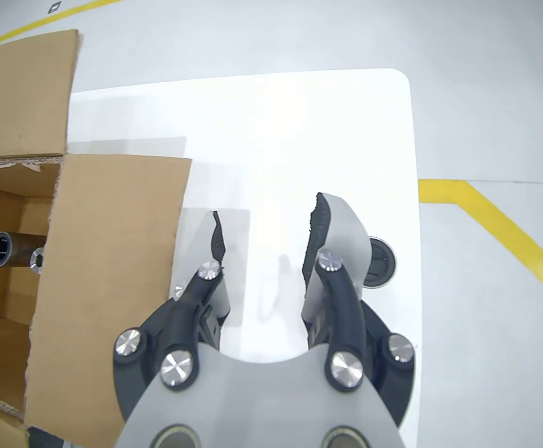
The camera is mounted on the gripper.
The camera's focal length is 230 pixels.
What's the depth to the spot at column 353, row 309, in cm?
7.3
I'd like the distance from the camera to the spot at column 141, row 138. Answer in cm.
37.3
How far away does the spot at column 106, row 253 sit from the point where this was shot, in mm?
172
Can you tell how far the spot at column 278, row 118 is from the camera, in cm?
34.2
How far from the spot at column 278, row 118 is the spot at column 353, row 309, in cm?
33.1
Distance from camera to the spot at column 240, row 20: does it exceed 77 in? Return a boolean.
false
